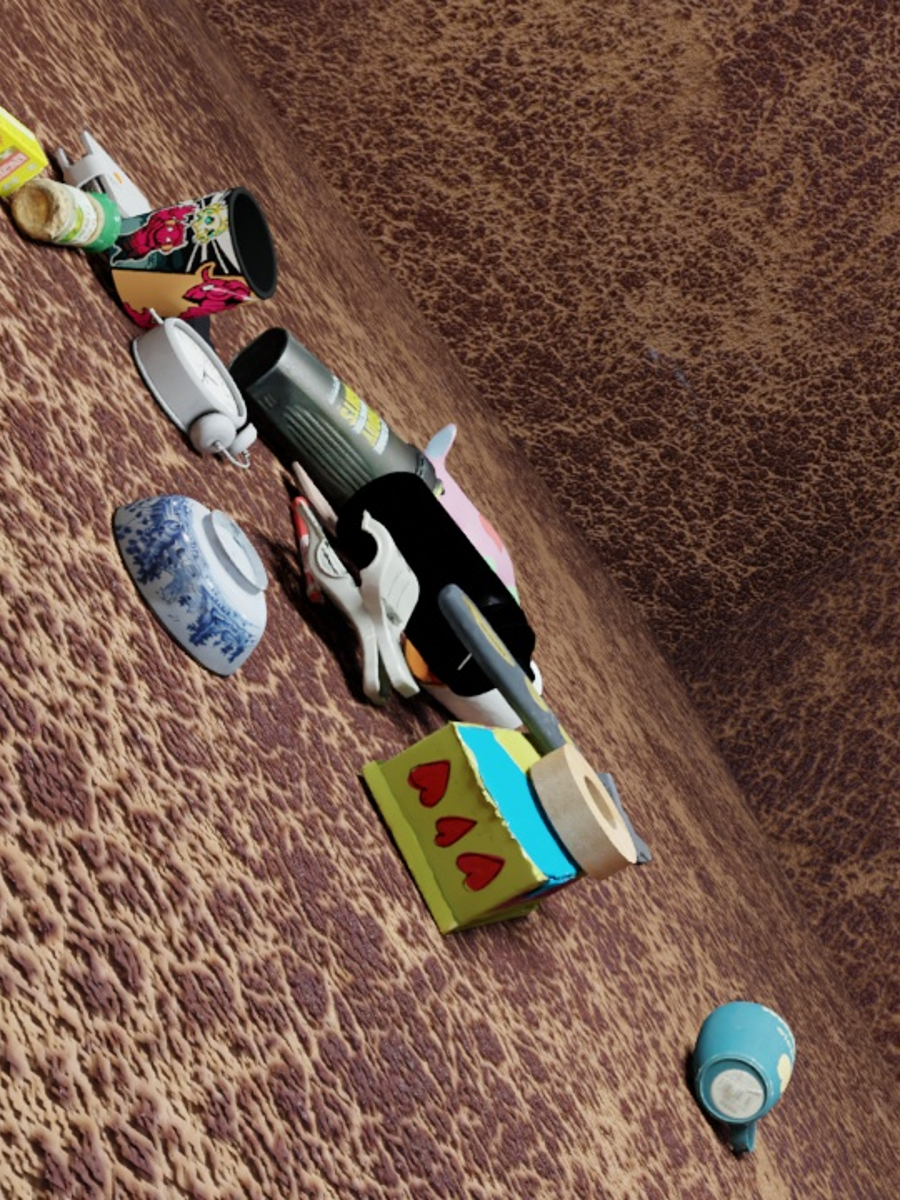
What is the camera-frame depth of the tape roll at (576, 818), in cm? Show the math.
Edges: (545, 754), (619, 871)
Real size parallel to the image plane ≈ 9.6 cm
Size in pixels = √((619 − 545)² + (871 − 754)²) = 138 px
Focal length ≈ 1530 px
Depth = focal length × real size / size in pixels = 1530 × 9.6 / 138 = 106.4 cm
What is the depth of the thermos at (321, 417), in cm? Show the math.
Edges: (261, 333), (437, 491)
Real size parallel to the image plane ≈ 20.1 cm
Size in pixels = √((437 − 261)² + (491 − 333)²) = 237 px
Depth = focal length × real size / size in pixels = 1530 × 20.1 / 237 = 129.8 cm
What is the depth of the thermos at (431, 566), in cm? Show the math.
Edges: (380, 476), (530, 676)
Real size parallel to the image plane ≈ 19.5 cm
Size in pixels = √((530 − 380)² + (676 − 476)²) = 250 px
Depth = focal length × real size / size in pixels = 1530 × 19.5 / 250 = 119.3 cm
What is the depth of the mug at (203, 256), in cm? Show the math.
Edges: (112, 283), (272, 237)
Real size parallel to the image plane ≈ 12.3 cm
Size in pixels = √((272 − 112)² + (283 − 237)²) = 166 px
Depth = focal length × real size / size in pixels = 1530 × 12.3 / 166 = 113.4 cm
